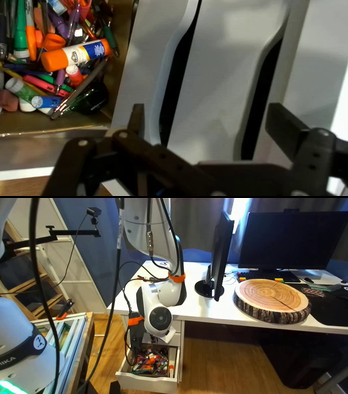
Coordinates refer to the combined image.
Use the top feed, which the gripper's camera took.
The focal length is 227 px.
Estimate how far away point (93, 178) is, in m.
0.11
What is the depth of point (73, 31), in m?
0.34
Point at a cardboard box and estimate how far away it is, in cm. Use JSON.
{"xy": [40, 127], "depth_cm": 31.6}
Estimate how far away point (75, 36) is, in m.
0.36
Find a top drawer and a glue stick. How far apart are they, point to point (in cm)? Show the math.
Top drawer: at (219, 50), depth ≈ 23.9 cm
Glue stick: at (77, 54), depth ≈ 32.4 cm
Offset across the image ≈ 18.2 cm
Depth offset = 32.4 - 23.9 = 8.5 cm
Distance = sqrt(offset across the image^2 + depth offset^2) = sqrt(18.2^2 + 8.5^2) = 20.1 cm
